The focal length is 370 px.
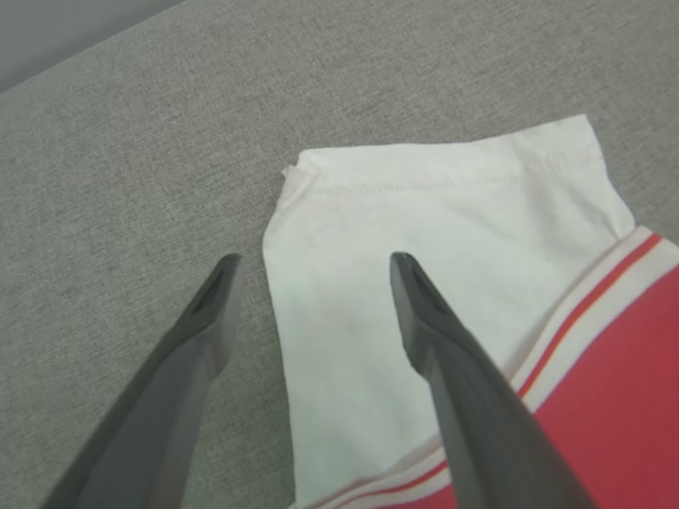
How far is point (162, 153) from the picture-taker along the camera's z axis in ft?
0.475

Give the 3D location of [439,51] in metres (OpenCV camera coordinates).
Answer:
(0.043, -0.088, 0.159)

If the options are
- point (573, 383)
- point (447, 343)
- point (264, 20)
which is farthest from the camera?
point (264, 20)

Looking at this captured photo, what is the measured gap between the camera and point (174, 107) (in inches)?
5.90

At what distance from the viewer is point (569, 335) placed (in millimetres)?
141

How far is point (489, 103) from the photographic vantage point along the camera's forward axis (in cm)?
15.4

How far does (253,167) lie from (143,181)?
4.6cm

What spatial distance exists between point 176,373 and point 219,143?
0.349 ft

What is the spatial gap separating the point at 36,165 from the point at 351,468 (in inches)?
6.99

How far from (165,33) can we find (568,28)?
18.3 centimetres

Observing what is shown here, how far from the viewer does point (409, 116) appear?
0.152 metres

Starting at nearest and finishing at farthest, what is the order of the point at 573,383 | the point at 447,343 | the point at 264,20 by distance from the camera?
the point at 447,343, the point at 573,383, the point at 264,20

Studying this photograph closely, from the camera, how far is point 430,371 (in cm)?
8.2

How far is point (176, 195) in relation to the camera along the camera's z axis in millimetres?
141

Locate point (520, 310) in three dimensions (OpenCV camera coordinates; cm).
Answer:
(6.4, 2.0, 13.8)

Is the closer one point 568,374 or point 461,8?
point 568,374

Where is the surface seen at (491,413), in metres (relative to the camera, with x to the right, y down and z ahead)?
(0.025, 0.027, 0.065)

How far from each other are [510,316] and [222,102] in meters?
0.142

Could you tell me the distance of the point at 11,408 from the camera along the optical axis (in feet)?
0.410

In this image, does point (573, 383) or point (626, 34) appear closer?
point (573, 383)

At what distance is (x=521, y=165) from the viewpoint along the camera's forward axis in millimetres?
149

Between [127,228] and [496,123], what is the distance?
0.508ft

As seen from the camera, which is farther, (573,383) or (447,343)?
(573,383)
